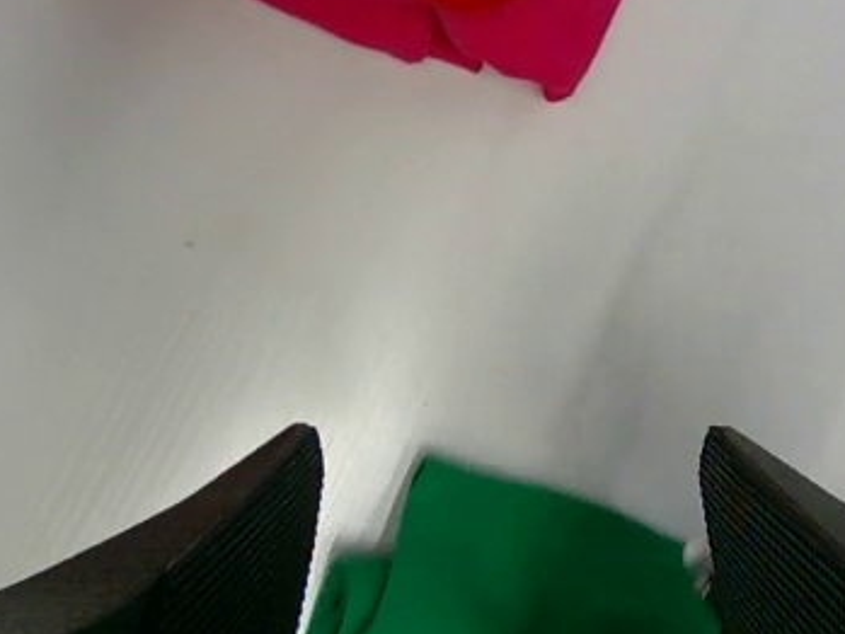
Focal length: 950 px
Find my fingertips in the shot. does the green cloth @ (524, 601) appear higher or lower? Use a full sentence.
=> The green cloth @ (524, 601) is lower in the shot.
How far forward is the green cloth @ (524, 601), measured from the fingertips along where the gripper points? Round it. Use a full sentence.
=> The axial distance from the jaws to the green cloth @ (524, 601) is 9 centimeters.
